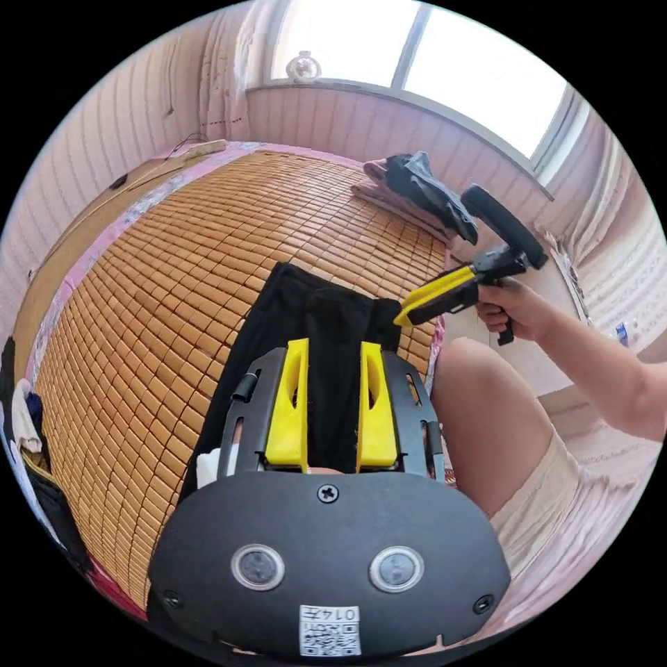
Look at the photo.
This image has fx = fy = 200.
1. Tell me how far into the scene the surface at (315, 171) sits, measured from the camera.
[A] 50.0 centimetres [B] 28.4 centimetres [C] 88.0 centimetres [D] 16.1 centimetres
A
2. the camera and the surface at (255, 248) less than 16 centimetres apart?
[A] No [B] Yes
A
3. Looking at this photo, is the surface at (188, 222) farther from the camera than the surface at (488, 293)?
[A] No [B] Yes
B
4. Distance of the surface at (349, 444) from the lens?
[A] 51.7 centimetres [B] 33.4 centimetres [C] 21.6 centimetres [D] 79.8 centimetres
C
